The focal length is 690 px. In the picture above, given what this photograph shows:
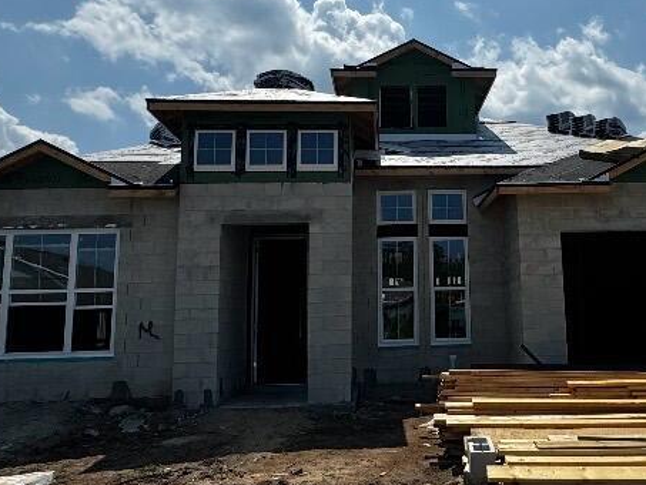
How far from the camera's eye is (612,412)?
9129mm

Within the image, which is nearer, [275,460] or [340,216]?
[275,460]

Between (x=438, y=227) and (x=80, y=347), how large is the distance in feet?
24.6

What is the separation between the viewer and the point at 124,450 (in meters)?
11.5

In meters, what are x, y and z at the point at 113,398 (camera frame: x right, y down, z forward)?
(-3.75, 2.85, 14.06)

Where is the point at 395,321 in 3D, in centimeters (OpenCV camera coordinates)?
(170, 165, 1494)

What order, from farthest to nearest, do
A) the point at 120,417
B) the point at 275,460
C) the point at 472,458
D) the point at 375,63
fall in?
the point at 375,63
the point at 120,417
the point at 275,460
the point at 472,458

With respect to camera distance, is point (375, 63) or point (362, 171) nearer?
point (362, 171)

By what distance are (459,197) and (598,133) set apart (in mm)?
8856

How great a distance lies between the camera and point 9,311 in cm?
1463

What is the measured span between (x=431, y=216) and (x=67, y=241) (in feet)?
24.1

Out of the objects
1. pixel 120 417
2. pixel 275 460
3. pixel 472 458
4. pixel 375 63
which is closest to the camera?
pixel 472 458

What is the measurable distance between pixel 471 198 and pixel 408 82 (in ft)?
17.3

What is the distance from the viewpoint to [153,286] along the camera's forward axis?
1423cm

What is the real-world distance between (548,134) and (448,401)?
39.6 ft

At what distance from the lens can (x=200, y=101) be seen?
13361 millimetres

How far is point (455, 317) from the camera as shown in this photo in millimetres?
14811

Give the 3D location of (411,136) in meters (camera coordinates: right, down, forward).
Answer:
(2.57, -2.99, 18.65)

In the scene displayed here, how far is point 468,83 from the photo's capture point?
1869 cm

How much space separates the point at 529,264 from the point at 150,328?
295 inches

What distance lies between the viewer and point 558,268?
13.2m

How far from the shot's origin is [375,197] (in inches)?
597

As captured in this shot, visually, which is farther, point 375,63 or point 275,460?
point 375,63
